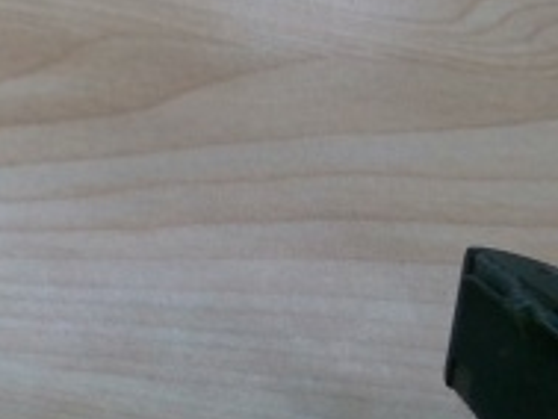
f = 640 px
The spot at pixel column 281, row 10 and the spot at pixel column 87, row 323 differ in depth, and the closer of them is the spot at pixel column 87, row 323.
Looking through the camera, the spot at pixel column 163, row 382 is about 12.4 cm away.
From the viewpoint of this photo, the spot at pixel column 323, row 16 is 17.2 cm away.
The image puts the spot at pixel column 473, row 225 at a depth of 15.0 cm.
